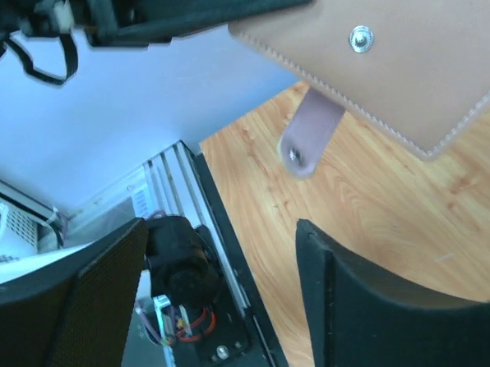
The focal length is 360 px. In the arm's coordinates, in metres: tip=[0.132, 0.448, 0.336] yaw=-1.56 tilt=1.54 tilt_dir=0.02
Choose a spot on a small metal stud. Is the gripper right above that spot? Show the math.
Small metal stud: pixel (360, 36)
Going straight down, the gripper lands at: (350, 366)
Gap right in the picture ≈ 0.073 m
Gap up in the picture ≈ 0.050 m
Picture right, in the arm's axes = (cos(yaw), sin(yaw)) = (cos(-1.56), sin(-1.56)) = (0.011, -1.000)
Picture up, in the arm's axes = (-sin(yaw), cos(yaw)) = (1.000, 0.011)
Move = gap right * picture right + gap up * picture up = 0.073 * (0.011, -1.000) + 0.050 * (1.000, 0.011) = (0.051, -0.072) m
Target = tip + move = (0.132, 0.448) + (0.051, -0.072) = (0.183, 0.376) m
Length of the move = sqrt(0.051^2 + (-0.072)^2) = 0.088 m
Lined up (within 0.02 m)? 0.088 >= 0.02, so no
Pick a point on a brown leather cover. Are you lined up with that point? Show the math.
Brown leather cover: pixel (459, 36)
Going straight down, the gripper lands at: (350, 366)
Gap right in the picture ≈ 0.104 m
Gap up in the picture ≈ 0.042 m
Picture right, in the arm's axes = (cos(yaw), sin(yaw)) = (cos(-1.56), sin(-1.56)) = (0.011, -1.000)
Picture up, in the arm's axes = (-sin(yaw), cos(yaw)) = (1.000, 0.011)
Move = gap right * picture right + gap up * picture up = 0.104 * (0.011, -1.000) + 0.042 * (1.000, 0.011) = (0.043, -0.104) m
Target = tip + move = (0.132, 0.448) + (0.043, -0.104) = (0.175, 0.344) m
Length of the move = sqrt(0.043^2 + (-0.104)^2) = 0.113 m
Lined up (within 0.02 m)? 0.113 >= 0.02, so no
